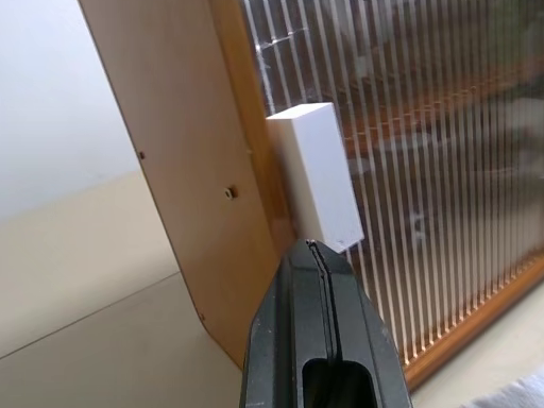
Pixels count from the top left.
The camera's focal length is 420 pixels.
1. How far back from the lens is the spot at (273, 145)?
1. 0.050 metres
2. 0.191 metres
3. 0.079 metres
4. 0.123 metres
4
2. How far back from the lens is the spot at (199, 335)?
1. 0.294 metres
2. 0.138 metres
1
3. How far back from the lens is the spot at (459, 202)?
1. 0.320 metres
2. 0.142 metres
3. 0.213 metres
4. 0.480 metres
3
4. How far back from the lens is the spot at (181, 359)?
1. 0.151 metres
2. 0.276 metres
2
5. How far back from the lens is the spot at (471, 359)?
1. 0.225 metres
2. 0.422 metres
1
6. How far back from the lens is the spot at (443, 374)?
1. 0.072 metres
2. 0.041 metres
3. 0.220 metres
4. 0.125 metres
3
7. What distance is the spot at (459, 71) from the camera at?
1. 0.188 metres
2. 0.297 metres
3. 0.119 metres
1
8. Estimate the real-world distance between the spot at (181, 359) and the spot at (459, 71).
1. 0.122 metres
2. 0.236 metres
2
